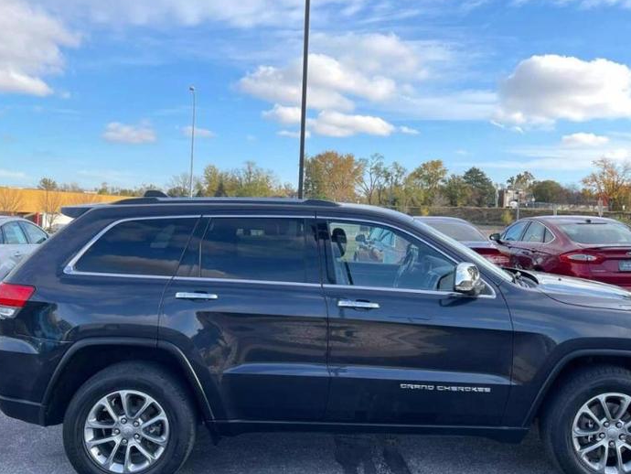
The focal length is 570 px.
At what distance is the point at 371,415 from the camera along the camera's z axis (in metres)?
3.58

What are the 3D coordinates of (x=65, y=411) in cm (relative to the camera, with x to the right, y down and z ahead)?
(-160, 111, 379)

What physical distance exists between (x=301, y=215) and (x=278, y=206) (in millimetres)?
177

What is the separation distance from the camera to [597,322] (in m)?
3.52

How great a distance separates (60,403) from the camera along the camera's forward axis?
379 cm

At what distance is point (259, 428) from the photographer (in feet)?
12.0

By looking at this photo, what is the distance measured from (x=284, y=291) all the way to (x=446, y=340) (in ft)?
3.44

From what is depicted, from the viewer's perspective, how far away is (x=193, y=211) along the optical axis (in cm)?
383

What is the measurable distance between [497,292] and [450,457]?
4.37ft

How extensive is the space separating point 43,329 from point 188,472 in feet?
4.37

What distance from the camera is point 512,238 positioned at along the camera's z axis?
10.1 m

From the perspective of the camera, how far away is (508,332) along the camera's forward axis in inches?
138

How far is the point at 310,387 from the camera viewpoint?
140 inches

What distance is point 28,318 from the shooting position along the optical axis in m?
3.67

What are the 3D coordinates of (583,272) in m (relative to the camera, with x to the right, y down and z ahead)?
(3.62, 0.47, 7.57)

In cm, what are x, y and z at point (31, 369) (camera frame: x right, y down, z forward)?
(-175, 81, 364)

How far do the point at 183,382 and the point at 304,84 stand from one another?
30.6ft

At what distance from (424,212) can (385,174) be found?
5.85 meters
